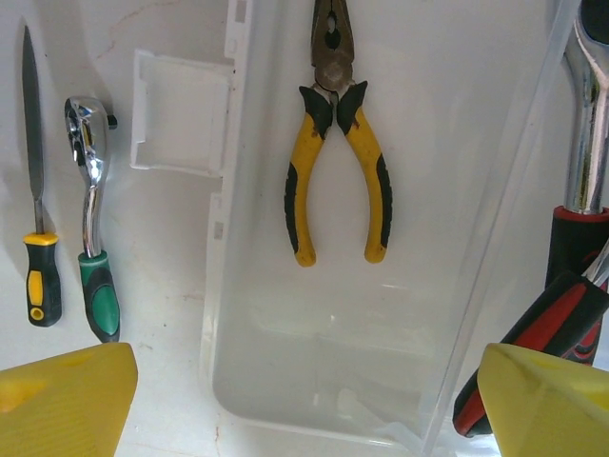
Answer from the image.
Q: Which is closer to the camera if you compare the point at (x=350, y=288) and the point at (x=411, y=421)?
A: the point at (x=411, y=421)
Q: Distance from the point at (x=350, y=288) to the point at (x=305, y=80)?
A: 12.0 cm
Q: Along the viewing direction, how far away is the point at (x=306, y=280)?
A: 22.5 cm
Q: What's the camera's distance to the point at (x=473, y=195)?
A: 20.6 cm
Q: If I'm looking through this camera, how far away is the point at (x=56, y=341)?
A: 25.2 cm
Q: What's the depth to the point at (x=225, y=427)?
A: 26.5 cm
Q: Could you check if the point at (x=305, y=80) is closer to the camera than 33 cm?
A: yes
